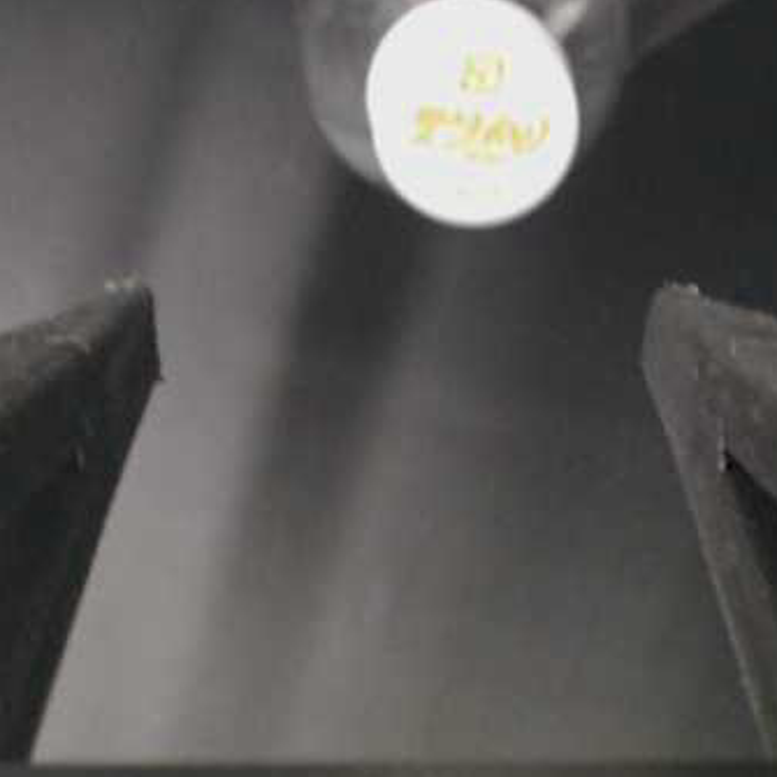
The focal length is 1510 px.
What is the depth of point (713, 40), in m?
0.420
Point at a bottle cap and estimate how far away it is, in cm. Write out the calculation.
Position in the image: (471, 110)
Edge pixels: (366, 132), (573, 87)
Size in pixels = sqrt((573 - 366)^2 + (132 - 87)^2) = 212 px
Real size ≈ 3.1 cm
Distance from the camera = focal length * real size / size in pixels = 1510 * 3.1 / 212 = 22.1 cm
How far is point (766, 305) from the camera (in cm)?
43.8
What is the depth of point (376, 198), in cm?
43.5
